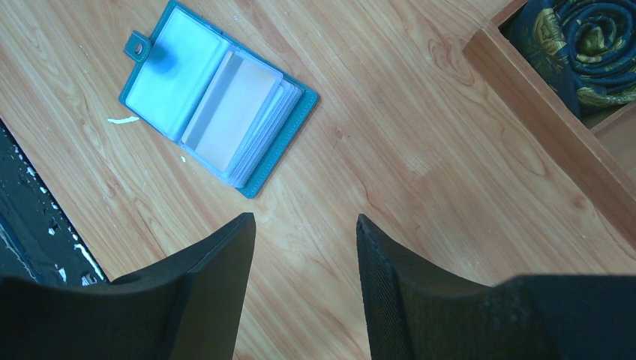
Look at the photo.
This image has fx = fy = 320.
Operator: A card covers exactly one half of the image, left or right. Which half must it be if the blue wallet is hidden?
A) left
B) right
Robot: A)
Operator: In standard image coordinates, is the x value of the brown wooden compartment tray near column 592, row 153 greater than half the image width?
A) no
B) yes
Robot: B)
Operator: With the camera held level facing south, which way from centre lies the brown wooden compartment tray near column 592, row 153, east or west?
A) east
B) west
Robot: B)
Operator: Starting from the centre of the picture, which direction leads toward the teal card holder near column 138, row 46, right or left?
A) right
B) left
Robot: B)
